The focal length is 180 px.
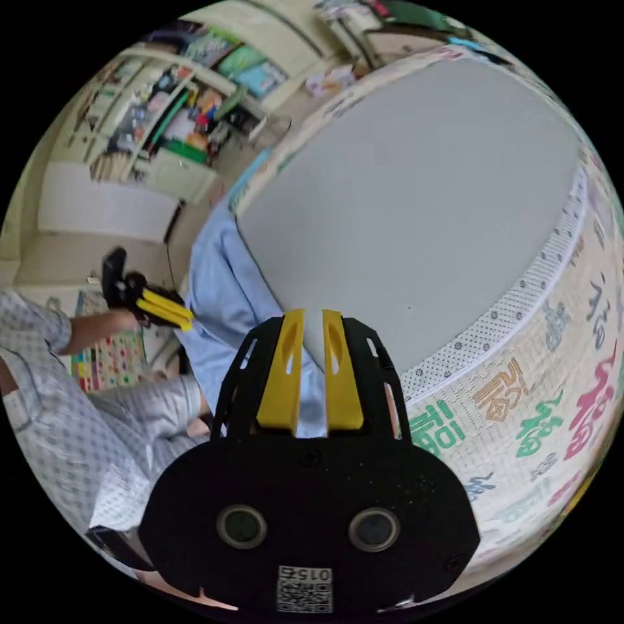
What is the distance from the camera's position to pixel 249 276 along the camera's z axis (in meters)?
0.41

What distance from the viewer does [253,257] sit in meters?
0.42

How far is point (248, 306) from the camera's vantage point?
398 mm

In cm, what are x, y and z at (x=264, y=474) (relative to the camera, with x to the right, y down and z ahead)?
(-1.4, 4.4, 3.9)

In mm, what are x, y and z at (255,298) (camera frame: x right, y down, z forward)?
(-131, -41, 389)

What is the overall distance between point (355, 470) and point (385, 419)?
2.4 centimetres

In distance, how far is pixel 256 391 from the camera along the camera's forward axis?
6.9 cm

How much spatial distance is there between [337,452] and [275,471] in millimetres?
19

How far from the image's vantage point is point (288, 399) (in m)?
0.07

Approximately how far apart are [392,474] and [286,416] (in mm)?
41

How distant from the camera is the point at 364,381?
73 mm

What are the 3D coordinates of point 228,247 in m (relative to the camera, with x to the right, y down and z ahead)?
(-0.229, -0.182, 0.436)

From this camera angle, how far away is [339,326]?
10.3 cm

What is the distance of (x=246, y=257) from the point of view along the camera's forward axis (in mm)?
416

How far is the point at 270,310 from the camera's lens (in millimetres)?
369

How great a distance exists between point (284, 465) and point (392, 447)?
0.03 metres

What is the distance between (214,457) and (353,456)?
43 millimetres

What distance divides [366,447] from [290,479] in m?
0.02
